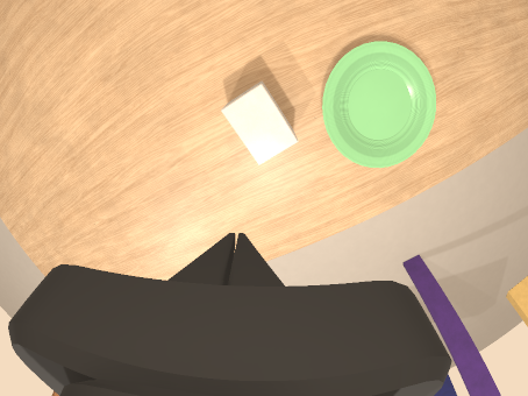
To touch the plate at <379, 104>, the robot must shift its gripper 17 centimeters right, 4 centimeters up and 23 centimeters forward.
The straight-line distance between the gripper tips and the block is 18 centimeters.
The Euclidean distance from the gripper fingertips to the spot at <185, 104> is 26 centimeters.
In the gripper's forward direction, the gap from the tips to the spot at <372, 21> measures 23 centimeters.
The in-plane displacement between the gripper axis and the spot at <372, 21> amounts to 16 centimeters right and 16 centimeters up.
